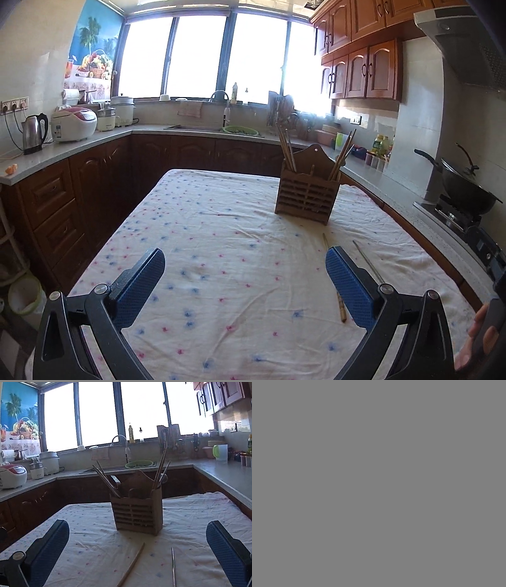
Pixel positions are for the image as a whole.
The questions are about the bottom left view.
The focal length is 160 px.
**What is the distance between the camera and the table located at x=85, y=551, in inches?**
16.6 in.

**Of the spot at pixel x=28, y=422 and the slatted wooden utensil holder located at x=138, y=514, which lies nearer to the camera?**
The slatted wooden utensil holder located at x=138, y=514.

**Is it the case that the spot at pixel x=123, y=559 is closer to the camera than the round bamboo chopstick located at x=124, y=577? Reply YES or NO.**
NO.

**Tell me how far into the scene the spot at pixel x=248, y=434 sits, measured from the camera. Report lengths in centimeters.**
114.0 cm.

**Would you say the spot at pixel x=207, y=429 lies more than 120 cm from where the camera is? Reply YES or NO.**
YES.

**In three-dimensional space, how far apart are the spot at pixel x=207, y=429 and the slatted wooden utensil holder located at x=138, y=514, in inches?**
76.7 in.

